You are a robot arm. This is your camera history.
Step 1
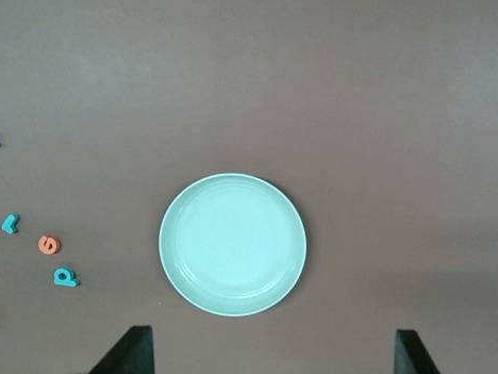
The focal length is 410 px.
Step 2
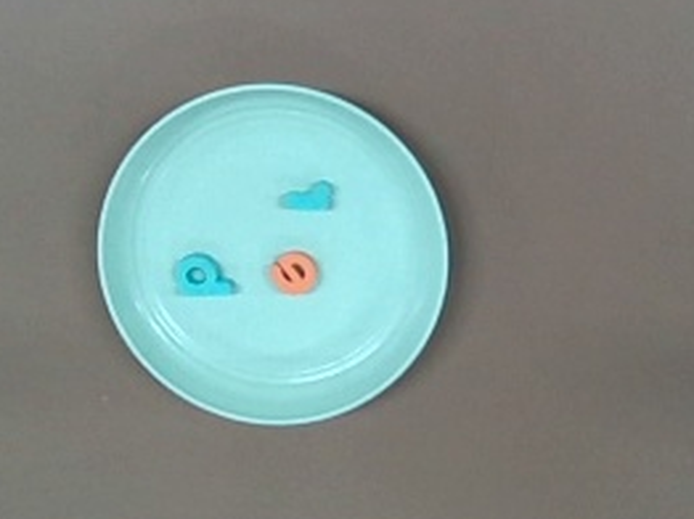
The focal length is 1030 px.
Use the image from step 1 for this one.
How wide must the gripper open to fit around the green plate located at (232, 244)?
I'd estimate 201 millimetres.
